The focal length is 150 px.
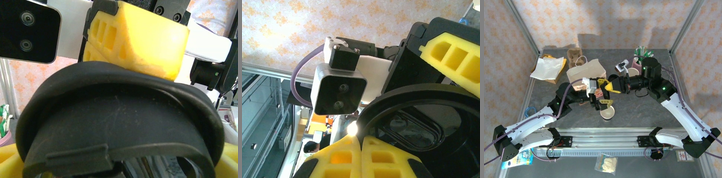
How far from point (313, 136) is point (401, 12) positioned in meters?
3.294

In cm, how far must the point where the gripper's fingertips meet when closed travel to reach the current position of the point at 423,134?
4.0

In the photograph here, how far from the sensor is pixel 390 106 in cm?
7.7

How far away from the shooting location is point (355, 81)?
0.422 ft

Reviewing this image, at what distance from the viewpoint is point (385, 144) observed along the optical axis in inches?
3.03

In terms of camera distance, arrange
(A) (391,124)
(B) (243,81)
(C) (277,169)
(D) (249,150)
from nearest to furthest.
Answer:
1. (A) (391,124)
2. (B) (243,81)
3. (D) (249,150)
4. (C) (277,169)

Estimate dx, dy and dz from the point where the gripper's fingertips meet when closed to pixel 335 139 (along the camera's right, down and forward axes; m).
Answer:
(-0.154, 0.256, 0.719)

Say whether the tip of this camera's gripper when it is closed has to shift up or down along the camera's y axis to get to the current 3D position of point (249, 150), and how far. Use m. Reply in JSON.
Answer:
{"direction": "down", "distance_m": 1.528}

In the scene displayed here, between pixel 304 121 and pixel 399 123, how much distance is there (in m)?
4.694

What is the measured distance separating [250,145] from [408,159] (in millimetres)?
4806

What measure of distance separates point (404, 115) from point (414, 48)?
0.052 m

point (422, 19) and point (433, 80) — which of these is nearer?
point (433, 80)

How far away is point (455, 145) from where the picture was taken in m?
0.101

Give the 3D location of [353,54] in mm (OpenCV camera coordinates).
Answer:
(-8, -28, 122)

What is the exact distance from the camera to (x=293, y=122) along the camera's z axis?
4.332m

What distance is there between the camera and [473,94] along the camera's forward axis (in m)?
0.065

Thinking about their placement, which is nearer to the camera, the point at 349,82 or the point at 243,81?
the point at 349,82

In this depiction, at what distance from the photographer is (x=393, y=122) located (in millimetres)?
92

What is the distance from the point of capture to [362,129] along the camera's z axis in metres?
0.085

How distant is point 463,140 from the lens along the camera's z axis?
0.098 meters

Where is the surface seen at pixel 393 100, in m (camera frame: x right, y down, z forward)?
(0.016, 0.006, 0.075)

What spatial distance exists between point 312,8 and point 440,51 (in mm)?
634

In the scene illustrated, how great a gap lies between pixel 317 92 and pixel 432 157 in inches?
4.13

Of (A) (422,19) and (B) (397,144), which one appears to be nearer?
(B) (397,144)

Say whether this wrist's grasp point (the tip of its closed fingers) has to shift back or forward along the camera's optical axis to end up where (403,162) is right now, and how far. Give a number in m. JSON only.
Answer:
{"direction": "back", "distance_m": 0.033}

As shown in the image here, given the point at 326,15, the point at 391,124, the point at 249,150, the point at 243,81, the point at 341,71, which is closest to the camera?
the point at 391,124

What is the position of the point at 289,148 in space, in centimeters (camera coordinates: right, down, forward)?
(-215.1, 180.3, 424.0)
